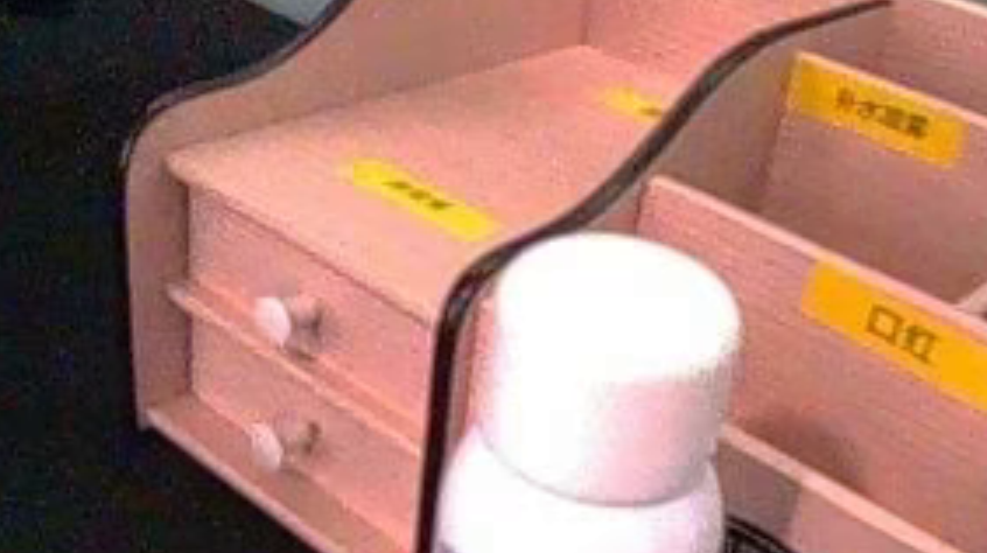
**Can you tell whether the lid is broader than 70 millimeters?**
no

